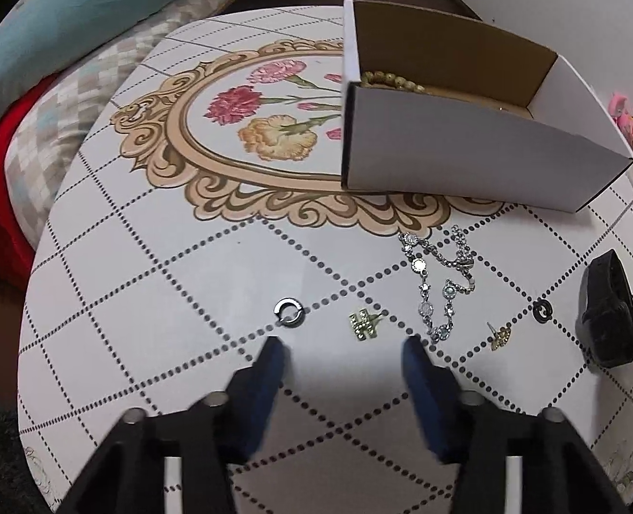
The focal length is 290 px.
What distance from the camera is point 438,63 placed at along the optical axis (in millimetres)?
176

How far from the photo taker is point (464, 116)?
0.326 feet

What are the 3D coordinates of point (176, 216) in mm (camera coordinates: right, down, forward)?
(-84, -24, 160)

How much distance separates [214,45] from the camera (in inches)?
9.60

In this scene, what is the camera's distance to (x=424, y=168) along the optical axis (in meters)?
0.136

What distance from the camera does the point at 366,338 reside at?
131 mm

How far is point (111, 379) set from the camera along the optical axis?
0.409 feet

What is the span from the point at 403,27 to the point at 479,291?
18.3 centimetres

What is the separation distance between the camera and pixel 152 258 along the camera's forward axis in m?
0.151

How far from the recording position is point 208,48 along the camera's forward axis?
0.243 m

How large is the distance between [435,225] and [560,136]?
87 mm

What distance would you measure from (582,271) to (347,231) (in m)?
0.164

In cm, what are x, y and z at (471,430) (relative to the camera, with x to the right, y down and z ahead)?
(4.1, 4.7, 6.1)

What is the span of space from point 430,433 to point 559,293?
134 mm

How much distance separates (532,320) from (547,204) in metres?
0.083

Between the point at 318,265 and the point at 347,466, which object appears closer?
the point at 347,466

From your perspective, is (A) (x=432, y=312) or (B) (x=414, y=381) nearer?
(B) (x=414, y=381)

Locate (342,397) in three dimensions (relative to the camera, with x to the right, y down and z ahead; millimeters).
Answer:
(11, 64, 121)

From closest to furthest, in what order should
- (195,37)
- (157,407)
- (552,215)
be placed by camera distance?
(157,407) → (552,215) → (195,37)

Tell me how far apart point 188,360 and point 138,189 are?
4.76 inches

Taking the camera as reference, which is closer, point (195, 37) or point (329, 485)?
point (329, 485)

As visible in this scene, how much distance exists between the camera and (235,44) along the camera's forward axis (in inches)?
9.49

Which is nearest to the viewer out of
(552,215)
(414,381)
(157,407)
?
(414,381)
